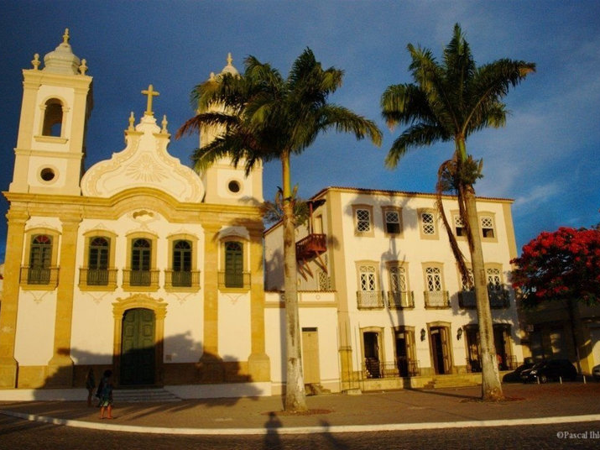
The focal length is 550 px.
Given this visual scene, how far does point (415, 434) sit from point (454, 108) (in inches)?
428

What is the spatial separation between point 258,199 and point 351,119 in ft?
27.0

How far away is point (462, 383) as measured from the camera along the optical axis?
25.1 meters

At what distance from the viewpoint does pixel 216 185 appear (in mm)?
23862

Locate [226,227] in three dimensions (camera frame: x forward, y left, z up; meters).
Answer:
(23.33, 3.17, -0.13)

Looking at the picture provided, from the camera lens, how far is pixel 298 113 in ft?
54.3

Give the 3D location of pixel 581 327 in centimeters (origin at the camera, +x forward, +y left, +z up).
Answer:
(2876, -1468, -535)

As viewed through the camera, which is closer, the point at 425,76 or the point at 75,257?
the point at 425,76

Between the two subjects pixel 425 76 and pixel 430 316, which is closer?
pixel 425 76

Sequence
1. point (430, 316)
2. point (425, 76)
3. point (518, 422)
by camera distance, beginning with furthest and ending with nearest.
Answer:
point (430, 316) > point (425, 76) > point (518, 422)

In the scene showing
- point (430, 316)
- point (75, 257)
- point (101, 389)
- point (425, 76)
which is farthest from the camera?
point (430, 316)

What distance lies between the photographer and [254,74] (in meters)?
16.3

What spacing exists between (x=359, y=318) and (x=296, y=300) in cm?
968

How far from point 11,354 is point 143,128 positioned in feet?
34.3

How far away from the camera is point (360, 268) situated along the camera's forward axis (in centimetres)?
2610

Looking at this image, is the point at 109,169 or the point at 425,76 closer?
the point at 425,76

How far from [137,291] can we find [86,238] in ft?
9.66

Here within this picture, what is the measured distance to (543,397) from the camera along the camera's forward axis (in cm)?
1673

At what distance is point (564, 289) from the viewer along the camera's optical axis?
24.3 m

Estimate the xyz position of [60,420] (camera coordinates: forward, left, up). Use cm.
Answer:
(1332, 591, -481)

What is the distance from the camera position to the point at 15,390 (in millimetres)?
19339

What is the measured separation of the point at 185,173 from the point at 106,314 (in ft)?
22.1

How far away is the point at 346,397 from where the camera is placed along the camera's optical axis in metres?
21.0
